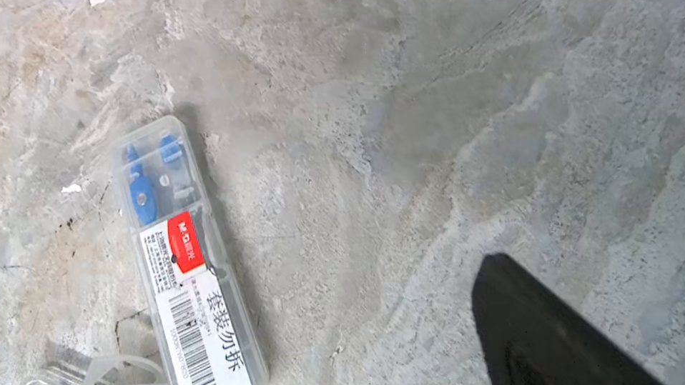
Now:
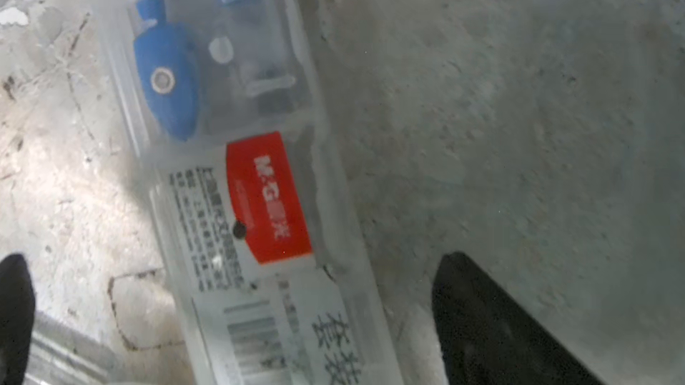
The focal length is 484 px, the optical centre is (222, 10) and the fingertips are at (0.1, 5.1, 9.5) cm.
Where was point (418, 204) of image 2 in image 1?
[258, 250]
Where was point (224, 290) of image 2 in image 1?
[169, 290]
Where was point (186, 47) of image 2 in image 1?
[150, 184]
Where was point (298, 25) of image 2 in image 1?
[194, 167]
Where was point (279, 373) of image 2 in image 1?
[194, 328]
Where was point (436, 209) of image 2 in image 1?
[266, 251]
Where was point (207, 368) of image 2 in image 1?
[162, 336]
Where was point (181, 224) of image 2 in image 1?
[149, 261]
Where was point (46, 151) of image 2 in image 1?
[86, 255]
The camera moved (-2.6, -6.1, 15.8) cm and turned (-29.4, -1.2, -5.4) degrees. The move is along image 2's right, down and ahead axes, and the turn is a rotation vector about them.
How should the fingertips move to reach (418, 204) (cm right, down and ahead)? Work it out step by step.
Same point in image 1: (258, 250)
Lens distortion: small
Corrected for the turn = (258, 250) rotated by (29.4, 1.2, 5.4) degrees = (255, -13)
Shift in y = -13 - 204 = -217 px
Pixels from centre = -13 - 10 = -23 px
Depth = (focal length · move down - pixels from centre · move ahead) / shift = (484 · (-6.1) - (-23) · 15.8) / (-217) = (-2952.4 - (-363.4)) / (-217) = -2589 / (-217) = 11.9 cm
Right of the camera ≈ 4.8 cm
Down from the camera ≈ 4.5 cm
Offset = (right, down, depth) - fingertips = (4.8, 4.5, 11.9) - (0.1, 5.1, 9.5) = (4.7, -0.6, 2.4) cm
If I closed now, would that point be between the fingertips? no
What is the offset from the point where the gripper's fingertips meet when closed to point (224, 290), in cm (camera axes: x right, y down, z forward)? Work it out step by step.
Same point in image 1: (169, 290)
Lens distortion: small
Corrected for the turn = (169, 290) rotated by (29.4, 1.2, 5.4) degrees = (174, 11)
Shift in y = 11 - 290 = -279 px
Pixels from centre = 11 - 10 = 1 px
Depth = (focal length · move down - pixels from centre · move ahead) / shift = (484 · (-6.1) - 1 · 15.8) / (-279) = (-2952.4 - 15.8) / (-279) = -2968.2 / (-279) = 10.6 cm
Right of the camera ≈ 0.0 cm
Down from the camera ≈ 5.8 cm
Offset = (right, down, depth) - fingertips = (0.0, 5.8, 10.6) - (0.1, 5.1, 9.5) = (-0.1, 0.7, 1.1) cm
If I closed now, would that point be between the fingertips? maybe
